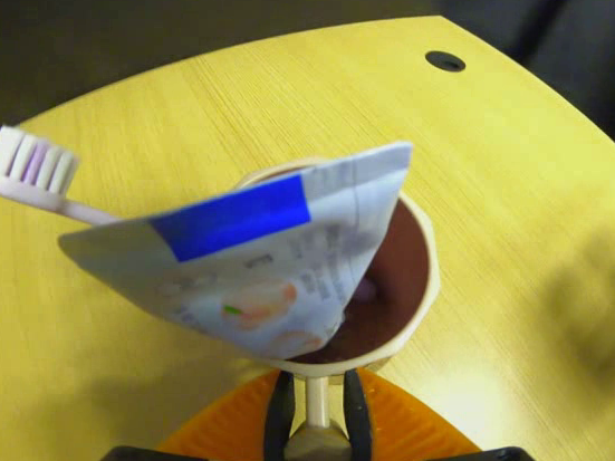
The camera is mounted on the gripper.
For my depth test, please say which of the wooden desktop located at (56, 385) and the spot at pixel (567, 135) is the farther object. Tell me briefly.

The spot at pixel (567, 135) is further.

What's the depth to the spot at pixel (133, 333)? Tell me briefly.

The spot at pixel (133, 333) sits about 20.2 centimetres away.

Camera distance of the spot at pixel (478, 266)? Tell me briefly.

The spot at pixel (478, 266) sits about 23.7 centimetres away.

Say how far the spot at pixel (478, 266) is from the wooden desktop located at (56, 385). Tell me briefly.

roughly 31.1 centimetres

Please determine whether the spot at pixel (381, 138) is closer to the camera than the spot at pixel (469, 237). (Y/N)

N.

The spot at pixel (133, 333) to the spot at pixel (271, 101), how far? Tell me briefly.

25.3 centimetres or so.

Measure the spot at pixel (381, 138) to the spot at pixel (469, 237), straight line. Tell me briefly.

They're about 12.1 centimetres apart.

